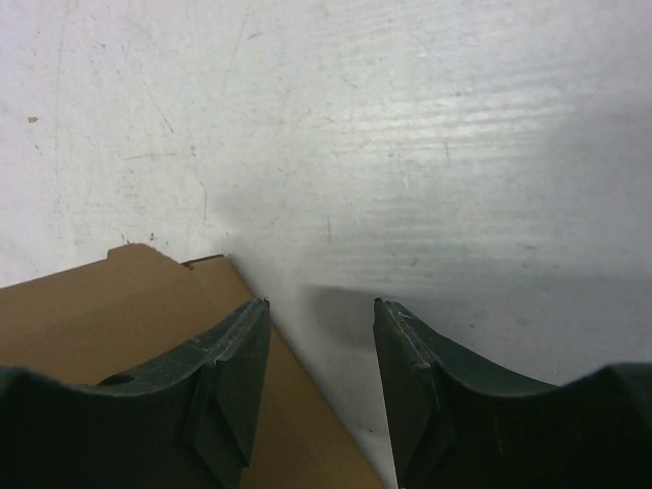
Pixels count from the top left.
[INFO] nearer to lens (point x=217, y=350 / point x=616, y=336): point x=217, y=350
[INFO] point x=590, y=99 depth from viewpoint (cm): 10.8
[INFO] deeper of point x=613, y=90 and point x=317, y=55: point x=317, y=55
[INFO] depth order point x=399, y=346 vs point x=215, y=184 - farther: point x=215, y=184
